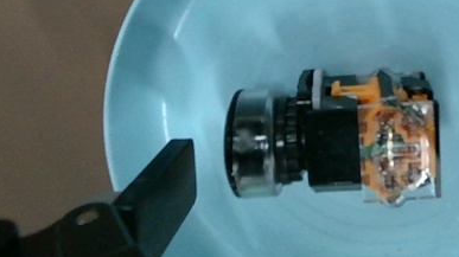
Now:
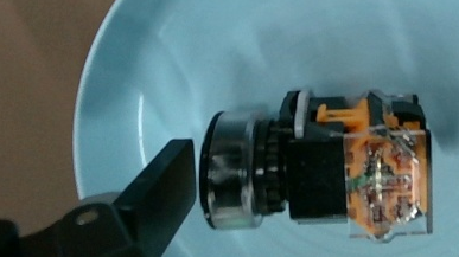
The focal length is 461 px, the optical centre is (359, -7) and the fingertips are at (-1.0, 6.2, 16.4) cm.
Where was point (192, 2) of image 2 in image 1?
out of view
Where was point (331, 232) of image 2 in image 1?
[347, 198]
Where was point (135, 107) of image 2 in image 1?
[159, 93]
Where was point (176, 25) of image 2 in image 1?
[196, 11]
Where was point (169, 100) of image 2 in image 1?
[189, 83]
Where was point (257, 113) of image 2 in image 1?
[275, 90]
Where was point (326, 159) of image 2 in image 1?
[342, 128]
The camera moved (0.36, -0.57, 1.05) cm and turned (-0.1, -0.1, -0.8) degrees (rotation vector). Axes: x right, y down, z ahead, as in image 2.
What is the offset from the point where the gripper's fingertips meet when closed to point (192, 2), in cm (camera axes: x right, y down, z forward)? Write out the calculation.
Same point in image 1: out of view, so can't triangulate
Depth ≈ 14.9 cm
Right of the camera = (x - centre x) × depth / focal length = (192 - 359) × 14.9 / 461 = -5.4 cm
Down from the camera = (y - centre y) × depth / focal length = (2 - (-7)) × 14.9 / 461 = 0.3 cm
Offset = (right, down, depth) - fingertips = (-5.4, 0.3, 14.9) - (-1.0, 6.2, 16.4) = (-4.4, -5.9, -1.5) cm
Is that point where the fingertips would close? no
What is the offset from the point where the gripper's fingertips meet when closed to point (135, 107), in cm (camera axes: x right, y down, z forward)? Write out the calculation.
Same point in image 1: (159, 93)
Lens distortion: small
With the camera's turn undone = (159, 93) rotated by (0.1, 0.1, 0.8) degrees = (159, 89)
Parallax in x = 159 - 135 = 24 px
Pixels from centre = 159 - 359 = -200 px
Depth = (focal length × move right - pixels from centre × move ahead) / parallax = (461 × 0.36 - (-200) × 1.05) / 24 = (165.96 - (-210)) / 24 = 375.96 / 24 = 15.7 cm
Right of the camera = (x - centre x) × depth / focal length = (135 - 359) × 15.7 / 461 = -7.6 cm
Down from the camera = (y - centre y) × depth / focal length = (107 - (-7)) × 15.7 / 461 = 3.9 cm
Offset = (right, down, depth) - fingertips = (-7.6, 3.9, 15.7) - (-1.0, 6.2, 16.4) = (-6.6, -2.3, -0.7) cm
Is that point where the fingertips would close? no
